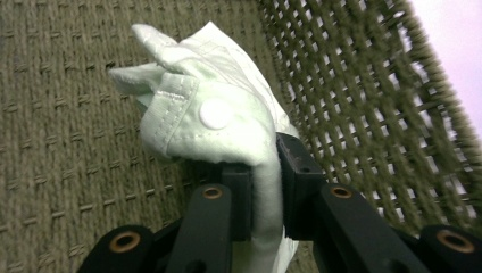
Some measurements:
**Question:** gripper aperture needed for the white snap button?
**Answer:** 1.1cm

